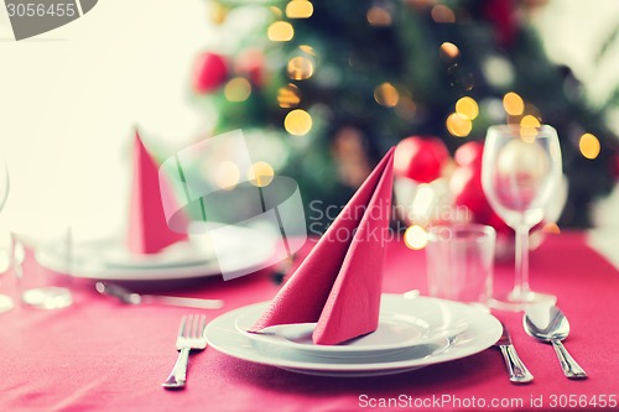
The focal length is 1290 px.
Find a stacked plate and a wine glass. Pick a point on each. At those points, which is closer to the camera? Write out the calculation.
Stacked plate: pixel (369, 351), depth ≈ 110.1 cm
Wine glass: pixel (521, 192), depth ≈ 144.2 cm
Comparison: 110.1 < 144.2
Closer: stacked plate
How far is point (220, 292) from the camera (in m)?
1.441
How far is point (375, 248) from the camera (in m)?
1.166
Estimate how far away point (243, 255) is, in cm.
152.8
